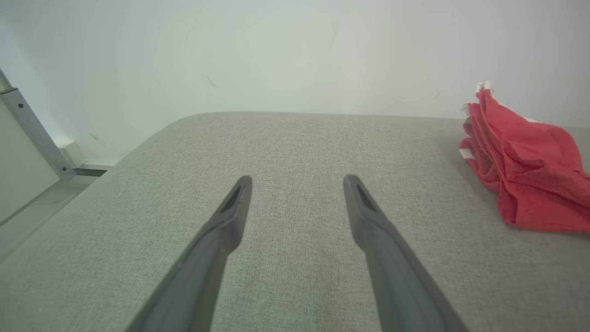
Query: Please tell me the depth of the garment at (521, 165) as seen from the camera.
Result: 20.2 centimetres
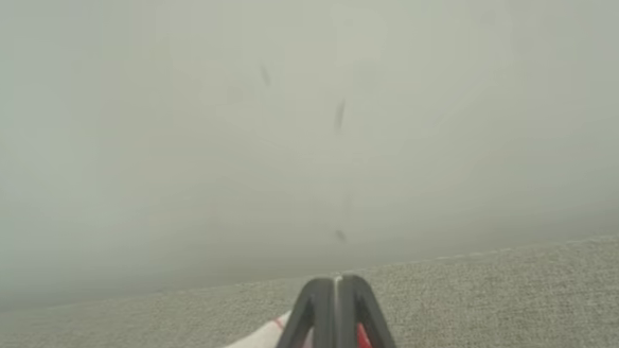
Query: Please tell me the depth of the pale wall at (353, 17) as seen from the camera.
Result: 28.8 centimetres
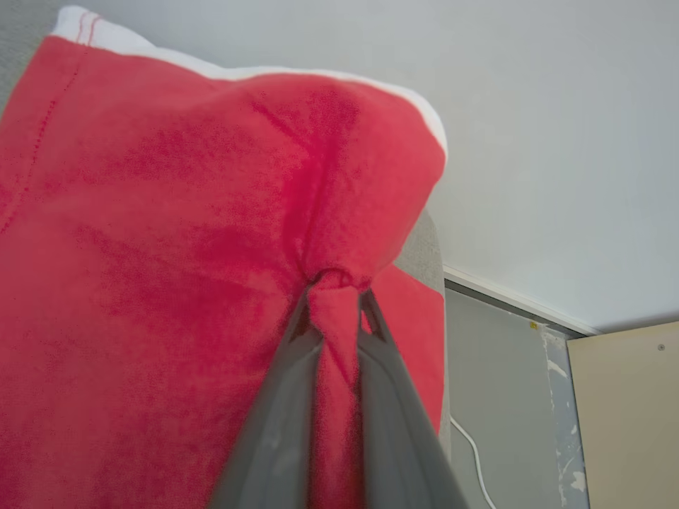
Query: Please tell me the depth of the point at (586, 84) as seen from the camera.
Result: 32.2 centimetres
